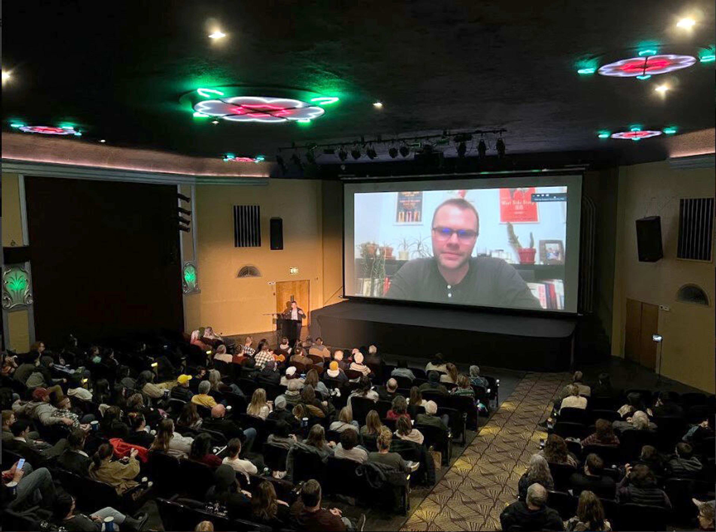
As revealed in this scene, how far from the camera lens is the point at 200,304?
48.7 ft

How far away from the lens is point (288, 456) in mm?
5332

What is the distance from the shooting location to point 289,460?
17.5 ft

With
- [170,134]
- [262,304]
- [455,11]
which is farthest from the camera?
[262,304]

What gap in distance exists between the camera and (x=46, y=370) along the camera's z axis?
801 cm

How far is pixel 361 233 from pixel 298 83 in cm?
938

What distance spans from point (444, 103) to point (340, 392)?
14.2 ft

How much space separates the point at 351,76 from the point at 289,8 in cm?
193

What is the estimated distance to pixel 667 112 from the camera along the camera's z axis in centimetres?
745

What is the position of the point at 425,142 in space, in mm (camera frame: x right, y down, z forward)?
(1320, -2432, 10648)

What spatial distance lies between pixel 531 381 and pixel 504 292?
2951 millimetres

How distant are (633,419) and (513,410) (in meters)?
2.67

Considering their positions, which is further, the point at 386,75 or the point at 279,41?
the point at 386,75

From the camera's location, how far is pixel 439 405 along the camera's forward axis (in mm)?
7637

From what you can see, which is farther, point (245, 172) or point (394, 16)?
point (245, 172)

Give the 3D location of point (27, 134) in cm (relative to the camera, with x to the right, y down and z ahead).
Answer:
(-594, -236, 973)

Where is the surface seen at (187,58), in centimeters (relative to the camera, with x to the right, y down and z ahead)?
(-159, -193, 504)

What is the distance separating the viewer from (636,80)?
5766 millimetres

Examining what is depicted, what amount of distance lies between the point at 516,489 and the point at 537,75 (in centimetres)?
442

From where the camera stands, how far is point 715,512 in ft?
13.9

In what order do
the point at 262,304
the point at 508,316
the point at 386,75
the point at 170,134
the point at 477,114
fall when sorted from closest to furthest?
the point at 386,75 < the point at 477,114 < the point at 170,134 < the point at 508,316 < the point at 262,304

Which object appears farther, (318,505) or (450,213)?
(450,213)

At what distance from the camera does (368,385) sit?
24.7 ft
